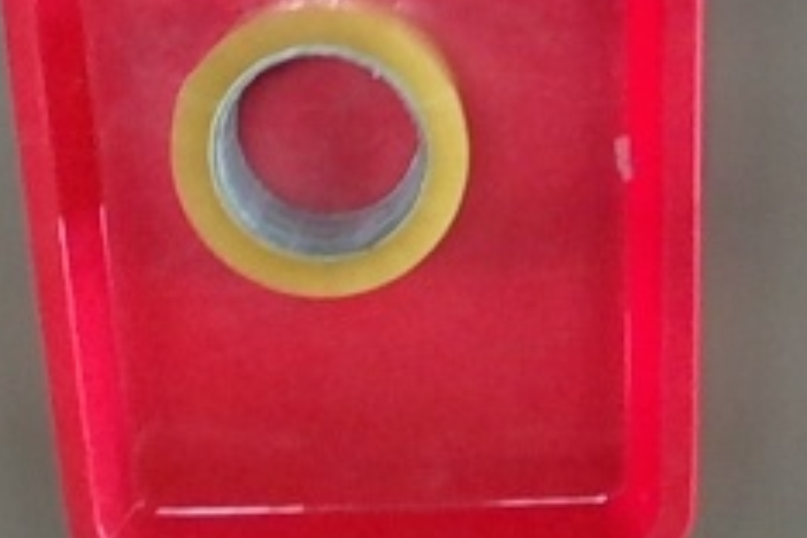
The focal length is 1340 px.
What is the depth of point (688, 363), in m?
0.55
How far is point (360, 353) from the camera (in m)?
0.58
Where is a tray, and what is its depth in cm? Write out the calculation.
Pixel: (312, 415)
Edges: (27, 195), (702, 174)
Span in pixels = sqrt((702 - 27)^2 + (195 - 174)^2) = 675 px
Real span: about 26.9 cm
Depth = focal length * real span / span in pixels = 1340 * 26.9 / 675 = 53.4 cm
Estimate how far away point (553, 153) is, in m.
0.55
